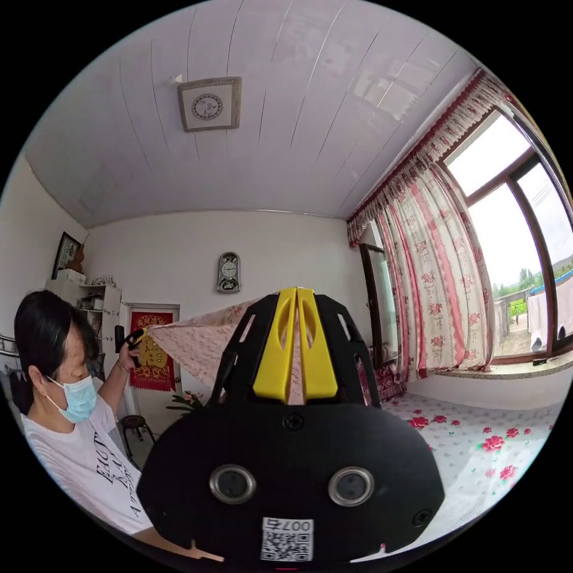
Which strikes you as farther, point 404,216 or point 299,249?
point 299,249

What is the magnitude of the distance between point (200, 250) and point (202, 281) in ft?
1.78

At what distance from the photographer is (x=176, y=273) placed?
2.38 meters

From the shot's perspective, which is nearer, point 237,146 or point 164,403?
point 237,146

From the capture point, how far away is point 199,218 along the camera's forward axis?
2.64m

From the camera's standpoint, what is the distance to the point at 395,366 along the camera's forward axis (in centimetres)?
195.9

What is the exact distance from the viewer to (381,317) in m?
2.08

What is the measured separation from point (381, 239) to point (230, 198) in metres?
2.57

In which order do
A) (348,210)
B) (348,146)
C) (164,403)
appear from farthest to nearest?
(348,210) → (164,403) → (348,146)

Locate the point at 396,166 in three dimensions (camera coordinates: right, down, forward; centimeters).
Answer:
(157.9, -182.8, 171.2)

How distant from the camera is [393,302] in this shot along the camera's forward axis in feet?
7.23

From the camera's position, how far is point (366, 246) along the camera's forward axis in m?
2.22

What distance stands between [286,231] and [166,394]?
352.9cm

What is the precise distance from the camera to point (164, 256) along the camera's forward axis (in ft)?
7.84

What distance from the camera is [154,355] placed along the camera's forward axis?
226.1 centimetres

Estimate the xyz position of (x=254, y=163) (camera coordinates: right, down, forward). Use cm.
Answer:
(-44.4, -174.0, 186.5)

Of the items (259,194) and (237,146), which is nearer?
(237,146)

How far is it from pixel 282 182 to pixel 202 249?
5.429 ft

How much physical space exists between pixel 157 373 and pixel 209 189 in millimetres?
3206

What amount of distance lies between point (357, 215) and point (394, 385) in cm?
288.6

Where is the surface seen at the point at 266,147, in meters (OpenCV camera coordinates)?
(-0.259, -1.801, 1.618)

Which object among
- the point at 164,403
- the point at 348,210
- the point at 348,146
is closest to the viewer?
the point at 348,146

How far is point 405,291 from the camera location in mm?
1951
